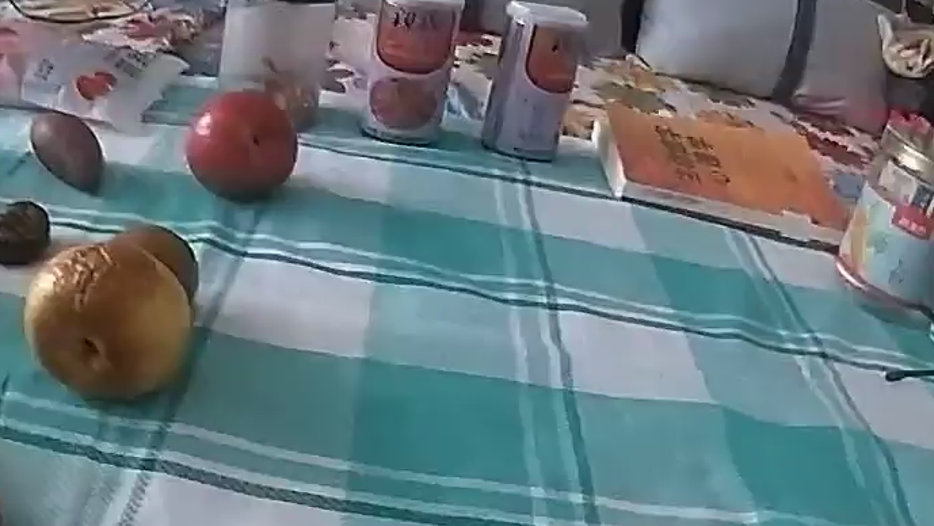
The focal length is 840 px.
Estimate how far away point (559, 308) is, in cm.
46.0
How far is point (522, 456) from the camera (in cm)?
35.2
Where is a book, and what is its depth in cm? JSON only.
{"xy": [725, 171], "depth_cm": 63.5}
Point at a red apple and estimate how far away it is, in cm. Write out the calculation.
Pixel: (240, 144)
Edges: (203, 185), (283, 105)
Size in pixels = sqrt((283 - 203)^2 + (185 - 105)^2) = 113 px
Actual size ≈ 7.0 cm
Distance from the camera = focal length * actual size / size in pixels = 840 * 7.0 / 113 = 52.0 cm
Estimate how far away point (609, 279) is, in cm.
50.1
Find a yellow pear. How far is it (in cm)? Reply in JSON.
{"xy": [109, 320], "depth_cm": 31.6}
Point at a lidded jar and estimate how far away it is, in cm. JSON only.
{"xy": [911, 209], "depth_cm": 48.5}
